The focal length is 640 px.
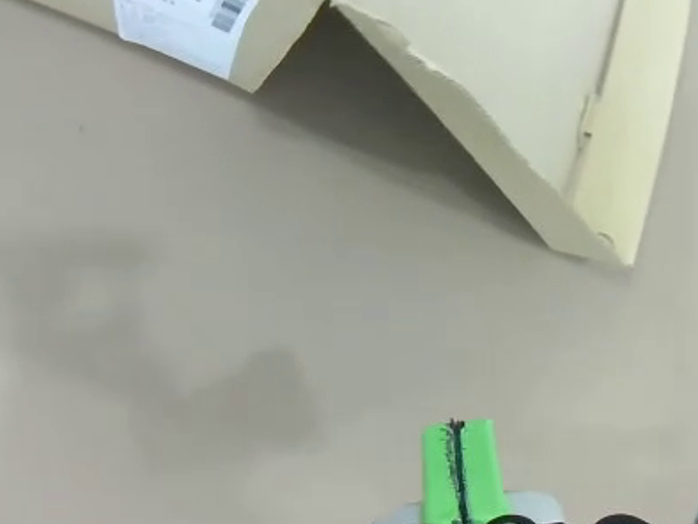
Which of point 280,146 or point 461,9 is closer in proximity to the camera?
point 461,9

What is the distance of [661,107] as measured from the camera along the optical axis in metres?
0.326

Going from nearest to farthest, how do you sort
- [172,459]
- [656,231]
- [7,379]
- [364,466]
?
[7,379] → [172,459] → [364,466] → [656,231]

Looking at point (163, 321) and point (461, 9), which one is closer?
point (461, 9)

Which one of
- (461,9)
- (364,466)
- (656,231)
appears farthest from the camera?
(656,231)

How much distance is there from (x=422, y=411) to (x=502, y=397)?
4.8cm

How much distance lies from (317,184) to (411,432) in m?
0.130

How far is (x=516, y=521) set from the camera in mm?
106

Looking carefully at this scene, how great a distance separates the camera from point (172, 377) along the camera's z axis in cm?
27.2

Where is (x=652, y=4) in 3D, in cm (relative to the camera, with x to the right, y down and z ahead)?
(18.6, -16.2, 34.7)

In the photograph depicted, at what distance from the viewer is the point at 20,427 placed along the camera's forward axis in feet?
0.813

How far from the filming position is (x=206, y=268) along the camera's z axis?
27.9cm

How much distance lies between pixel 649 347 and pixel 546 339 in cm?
8.4

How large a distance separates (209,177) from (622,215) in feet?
0.695

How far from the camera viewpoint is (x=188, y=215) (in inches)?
10.92

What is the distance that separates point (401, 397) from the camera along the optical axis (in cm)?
31.0

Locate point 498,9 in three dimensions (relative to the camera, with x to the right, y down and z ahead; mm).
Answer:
(58, -101, 238)

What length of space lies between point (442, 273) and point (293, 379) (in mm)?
91

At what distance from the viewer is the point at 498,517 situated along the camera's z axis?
0.355 ft

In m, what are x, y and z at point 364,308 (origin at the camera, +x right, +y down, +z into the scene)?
(0.007, 0.022, 0.304)

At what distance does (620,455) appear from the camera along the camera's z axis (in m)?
0.360

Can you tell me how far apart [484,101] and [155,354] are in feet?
0.568

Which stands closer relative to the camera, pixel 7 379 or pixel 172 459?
pixel 7 379
